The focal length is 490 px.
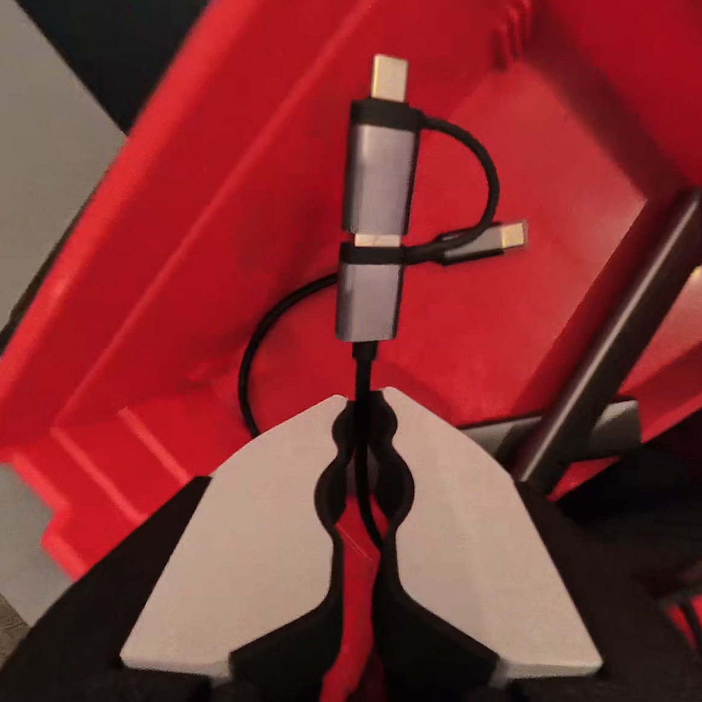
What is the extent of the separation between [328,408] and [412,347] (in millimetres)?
89

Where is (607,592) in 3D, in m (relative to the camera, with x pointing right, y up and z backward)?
(0.038, -0.036, -0.067)

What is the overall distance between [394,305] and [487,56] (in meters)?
0.096

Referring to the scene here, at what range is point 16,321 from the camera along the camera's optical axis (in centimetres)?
25.9

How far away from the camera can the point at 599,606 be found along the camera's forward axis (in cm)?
6.5

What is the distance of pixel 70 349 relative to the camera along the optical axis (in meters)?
0.136

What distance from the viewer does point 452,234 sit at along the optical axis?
0.179 metres

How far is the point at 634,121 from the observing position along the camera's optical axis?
16.7 cm

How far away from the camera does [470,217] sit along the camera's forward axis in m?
0.186

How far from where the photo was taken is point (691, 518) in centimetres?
11.7

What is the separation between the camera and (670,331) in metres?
0.170

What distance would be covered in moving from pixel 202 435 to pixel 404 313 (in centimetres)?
9.6

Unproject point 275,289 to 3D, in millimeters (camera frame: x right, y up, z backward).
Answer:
(-29, 21, -197)

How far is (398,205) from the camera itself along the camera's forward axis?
115 mm

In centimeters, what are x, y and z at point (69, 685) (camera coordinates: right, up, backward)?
(-3.5, -4.1, -5.5)
